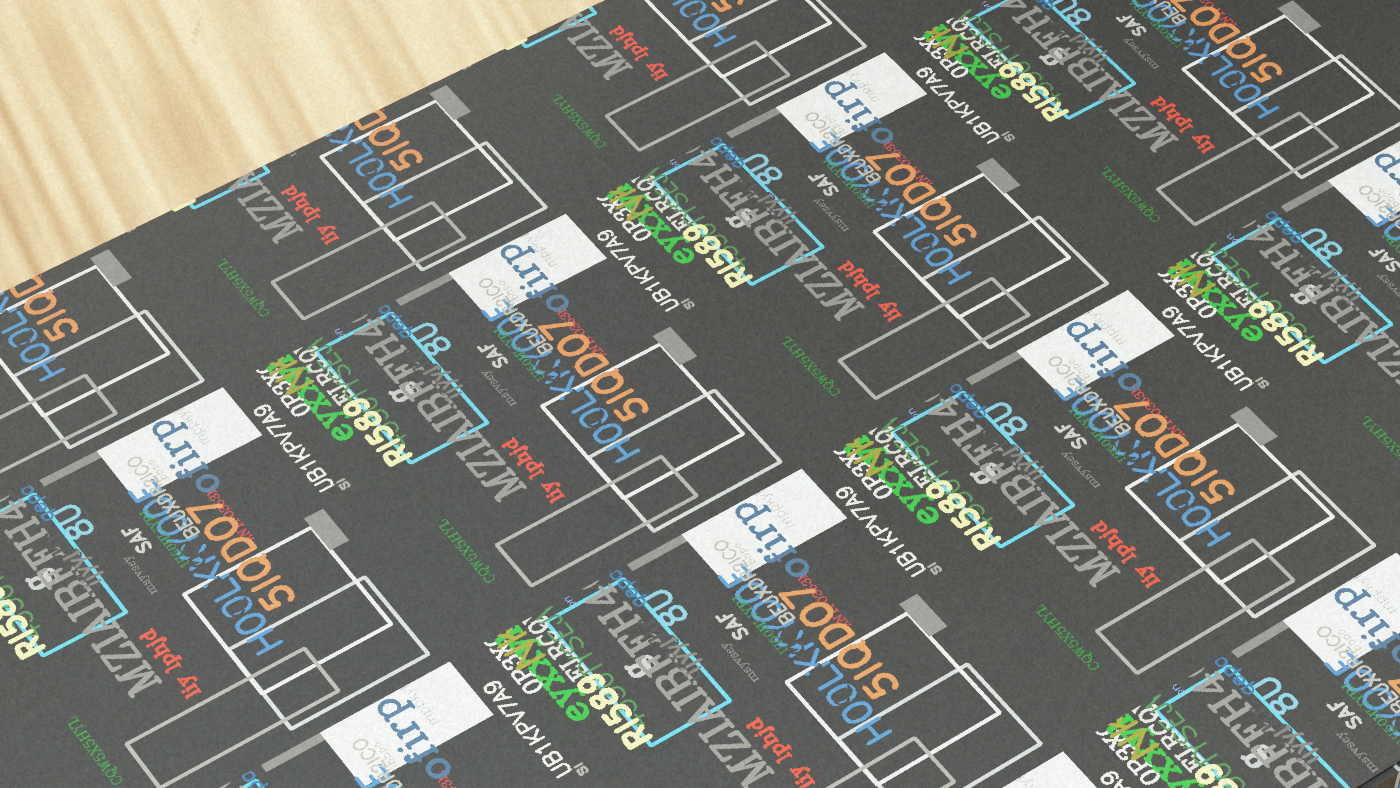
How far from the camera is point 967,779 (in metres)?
0.521

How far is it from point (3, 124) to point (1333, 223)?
19.0cm

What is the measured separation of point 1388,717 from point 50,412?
7.00 inches

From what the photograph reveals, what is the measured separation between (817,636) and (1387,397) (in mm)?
86

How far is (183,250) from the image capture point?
57.6 centimetres

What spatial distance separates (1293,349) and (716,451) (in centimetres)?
8.0

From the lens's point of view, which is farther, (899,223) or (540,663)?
(899,223)

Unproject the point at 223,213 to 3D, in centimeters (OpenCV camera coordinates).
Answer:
(-6.5, -2.5, 58.0)

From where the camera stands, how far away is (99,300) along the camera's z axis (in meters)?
0.569

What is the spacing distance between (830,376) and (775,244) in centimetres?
2.5

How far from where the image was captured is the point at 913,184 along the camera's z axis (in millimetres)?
585

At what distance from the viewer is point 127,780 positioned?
519 millimetres

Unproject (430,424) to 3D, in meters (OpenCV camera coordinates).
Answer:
(-0.035, 0.004, 0.556)

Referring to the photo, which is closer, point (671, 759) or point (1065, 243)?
point (671, 759)

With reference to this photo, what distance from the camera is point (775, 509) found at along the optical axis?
21.57 inches

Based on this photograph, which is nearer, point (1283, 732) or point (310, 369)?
point (1283, 732)

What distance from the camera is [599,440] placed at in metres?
0.555

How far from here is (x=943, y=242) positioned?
578 mm

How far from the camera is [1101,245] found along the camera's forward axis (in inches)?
22.78

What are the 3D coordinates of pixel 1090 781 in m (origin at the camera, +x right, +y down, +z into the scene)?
(0.048, 0.048, 0.521)

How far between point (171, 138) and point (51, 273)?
0.142ft
